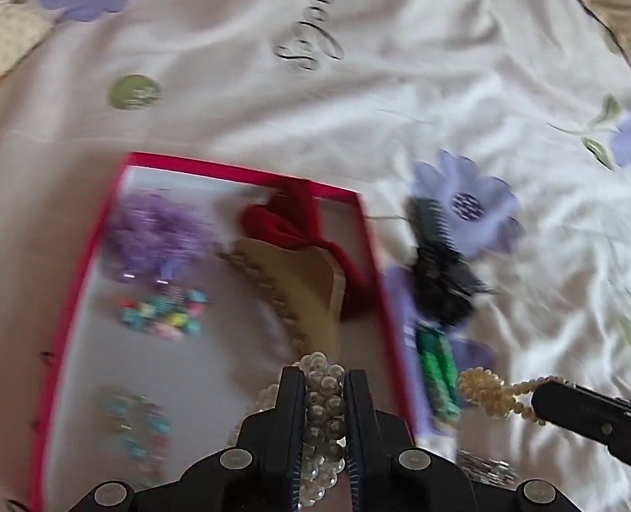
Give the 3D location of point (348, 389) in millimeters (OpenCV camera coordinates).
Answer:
(9, 36, 108)

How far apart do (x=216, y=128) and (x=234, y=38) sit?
0.476 ft

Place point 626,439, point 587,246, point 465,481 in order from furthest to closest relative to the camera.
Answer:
point 587,246 > point 626,439 > point 465,481

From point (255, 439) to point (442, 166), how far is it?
464 mm

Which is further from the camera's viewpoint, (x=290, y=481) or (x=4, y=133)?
(x=4, y=133)

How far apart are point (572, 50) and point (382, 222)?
0.47 metres

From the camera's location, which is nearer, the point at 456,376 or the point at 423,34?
the point at 456,376

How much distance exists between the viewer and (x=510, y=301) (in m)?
0.40

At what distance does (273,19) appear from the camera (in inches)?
17.35

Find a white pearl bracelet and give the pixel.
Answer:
(323,425)

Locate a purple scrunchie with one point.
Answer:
[158,236]

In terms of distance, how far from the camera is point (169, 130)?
0.37 metres

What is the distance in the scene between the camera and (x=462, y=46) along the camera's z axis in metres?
0.48

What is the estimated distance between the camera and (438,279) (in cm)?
37.7

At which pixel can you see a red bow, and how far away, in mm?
[288, 224], 334 mm

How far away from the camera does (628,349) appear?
390mm

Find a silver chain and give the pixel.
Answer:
(485, 466)

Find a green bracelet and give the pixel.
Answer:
(433, 365)

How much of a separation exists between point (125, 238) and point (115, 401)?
0.11 metres

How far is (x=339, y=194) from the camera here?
1.231 feet

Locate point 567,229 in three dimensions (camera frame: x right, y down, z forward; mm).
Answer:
(362, -42, 512)

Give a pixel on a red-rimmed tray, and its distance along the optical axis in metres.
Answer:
(72, 305), 0.218 metres

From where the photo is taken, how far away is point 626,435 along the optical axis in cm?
12.0
